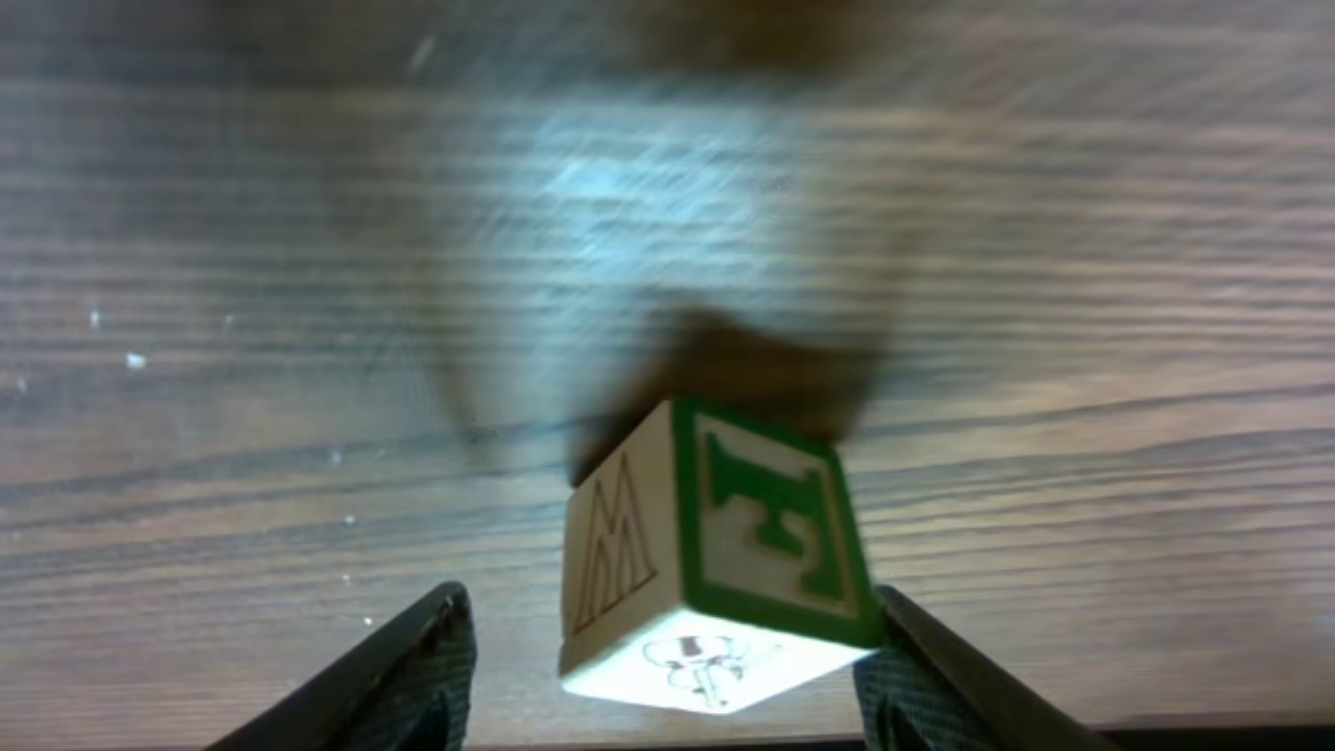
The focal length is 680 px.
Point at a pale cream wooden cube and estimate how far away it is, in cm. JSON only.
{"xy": [716, 587], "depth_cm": 7.4}
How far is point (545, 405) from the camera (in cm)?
9.0
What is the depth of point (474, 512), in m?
0.110
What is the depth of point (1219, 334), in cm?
8.4
